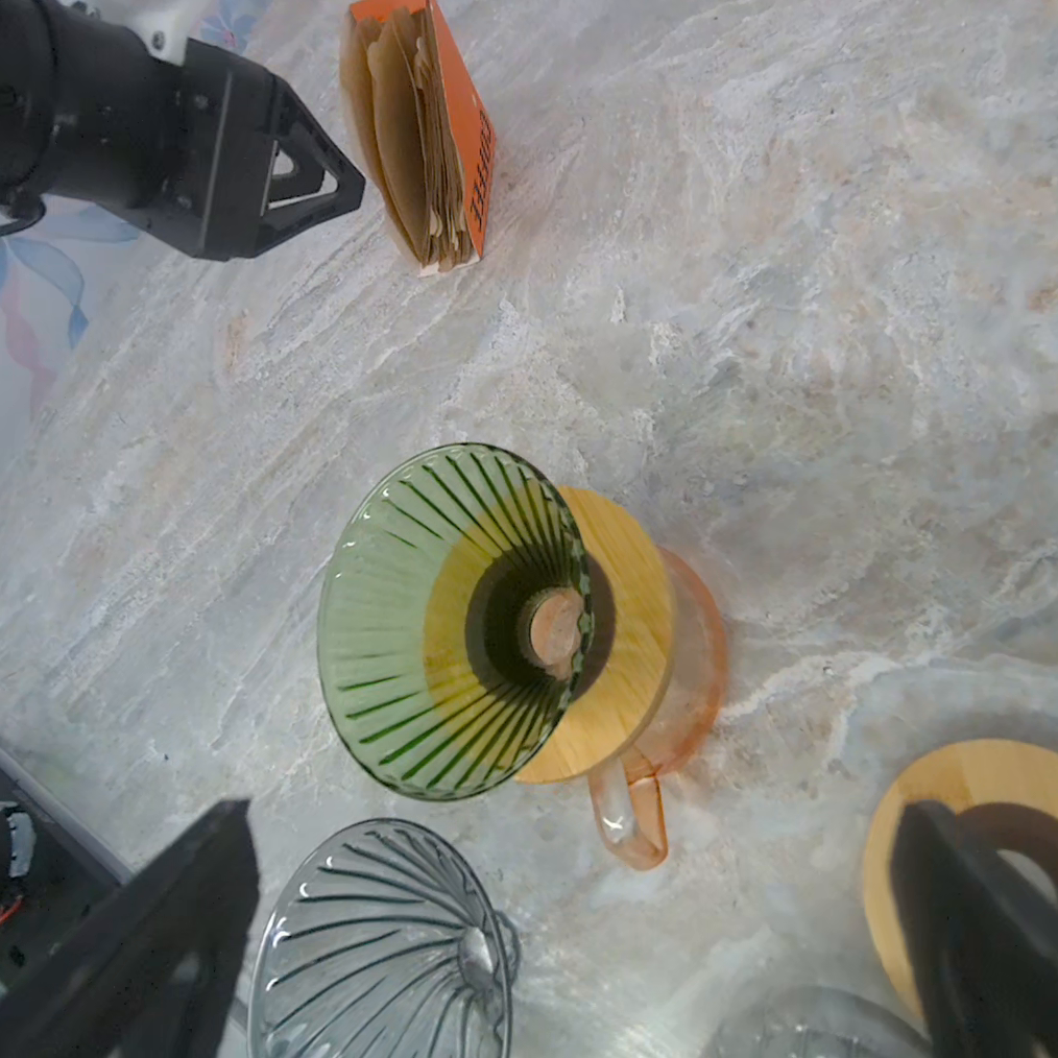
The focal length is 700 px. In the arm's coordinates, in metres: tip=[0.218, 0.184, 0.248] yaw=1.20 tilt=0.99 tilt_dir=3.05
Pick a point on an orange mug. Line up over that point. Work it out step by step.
Orange mug: at (701, 671)
Spot straight below the gripper: (791, 819)
Offset right in the picture ≈ -0.028 m
Offset up in the picture ≈ 0.055 m
Picture right, in the arm's axes = (cos(yaw), sin(yaw)) = (cos(1.20), sin(1.20)) = (0.362, 0.932)
Picture up, in the arm's axes = (-sin(yaw), cos(yaw)) = (-0.932, 0.362)
Move = offset right · picture right + offset up · picture up = -0.028 · (0.362, 0.932) + 0.055 · (-0.932, 0.362) = (-0.061, -0.006) m
Target = tip + move = (0.218, 0.184) + (-0.061, -0.006) = (0.157, 0.178) m
Distance to move = √((-0.061)² + (-0.006)²) = 0.061 m
Lined up before moving (within 0.02 m)? 0.061 ≥ 0.02, so no
